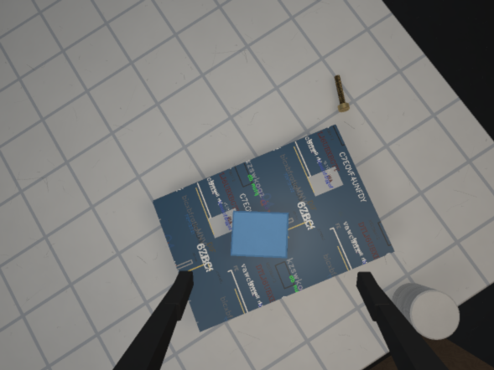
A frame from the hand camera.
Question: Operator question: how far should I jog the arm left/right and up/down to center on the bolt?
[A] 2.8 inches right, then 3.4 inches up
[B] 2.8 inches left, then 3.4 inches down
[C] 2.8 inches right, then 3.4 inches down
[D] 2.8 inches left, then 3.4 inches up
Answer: A

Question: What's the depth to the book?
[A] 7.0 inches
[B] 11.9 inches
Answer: B

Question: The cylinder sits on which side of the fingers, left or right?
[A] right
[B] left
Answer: A

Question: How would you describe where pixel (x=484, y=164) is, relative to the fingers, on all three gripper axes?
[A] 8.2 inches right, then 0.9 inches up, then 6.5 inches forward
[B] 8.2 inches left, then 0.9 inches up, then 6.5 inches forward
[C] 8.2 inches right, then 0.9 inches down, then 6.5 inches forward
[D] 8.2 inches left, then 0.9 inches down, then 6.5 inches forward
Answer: A

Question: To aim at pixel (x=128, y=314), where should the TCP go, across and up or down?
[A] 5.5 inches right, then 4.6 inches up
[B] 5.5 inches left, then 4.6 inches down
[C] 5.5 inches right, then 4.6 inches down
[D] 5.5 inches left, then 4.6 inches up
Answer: B

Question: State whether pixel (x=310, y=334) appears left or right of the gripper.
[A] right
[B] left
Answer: A

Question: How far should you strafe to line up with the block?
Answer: 0.4 inches left.

